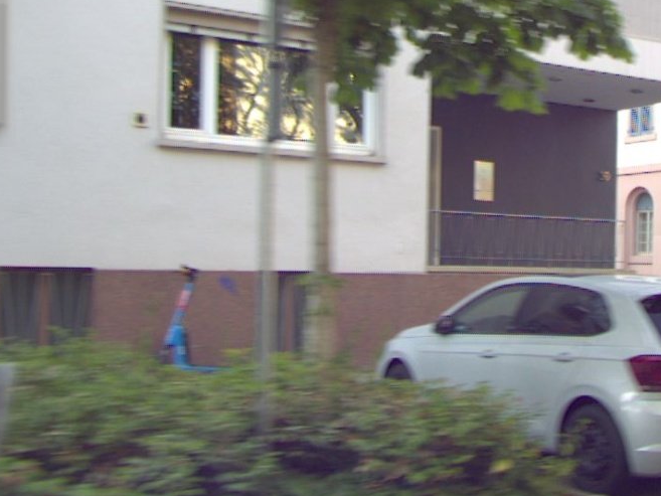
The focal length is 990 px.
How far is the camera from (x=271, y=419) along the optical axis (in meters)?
5.58

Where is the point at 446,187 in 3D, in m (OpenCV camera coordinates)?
(1.87, -0.92, 15.68)

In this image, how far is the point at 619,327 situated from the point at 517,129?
10.3m

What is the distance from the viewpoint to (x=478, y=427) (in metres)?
5.30

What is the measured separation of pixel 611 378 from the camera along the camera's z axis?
20.5ft

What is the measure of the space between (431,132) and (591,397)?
957cm

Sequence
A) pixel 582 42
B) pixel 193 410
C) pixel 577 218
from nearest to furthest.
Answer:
pixel 193 410 → pixel 582 42 → pixel 577 218

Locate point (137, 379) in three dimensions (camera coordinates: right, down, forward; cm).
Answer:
(-107, 71, 567)

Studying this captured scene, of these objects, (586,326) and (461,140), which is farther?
(461,140)

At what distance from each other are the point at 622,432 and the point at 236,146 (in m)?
6.45

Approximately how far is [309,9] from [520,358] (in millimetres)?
2779

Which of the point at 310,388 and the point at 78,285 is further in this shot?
the point at 78,285

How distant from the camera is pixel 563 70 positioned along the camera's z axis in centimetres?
1451

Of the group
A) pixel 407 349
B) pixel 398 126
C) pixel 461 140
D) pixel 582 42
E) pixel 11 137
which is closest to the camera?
pixel 582 42

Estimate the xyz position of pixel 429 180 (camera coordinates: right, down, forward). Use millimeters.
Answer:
(1574, -1021, 15528)

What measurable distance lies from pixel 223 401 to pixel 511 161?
454 inches

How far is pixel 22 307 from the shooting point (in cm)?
1061

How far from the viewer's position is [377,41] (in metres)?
7.91

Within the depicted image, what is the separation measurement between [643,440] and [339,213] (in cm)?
645

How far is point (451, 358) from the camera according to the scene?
25.6ft

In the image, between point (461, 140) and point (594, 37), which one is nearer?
point (594, 37)

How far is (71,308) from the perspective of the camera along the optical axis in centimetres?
1079

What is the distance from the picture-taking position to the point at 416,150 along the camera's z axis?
1251 centimetres
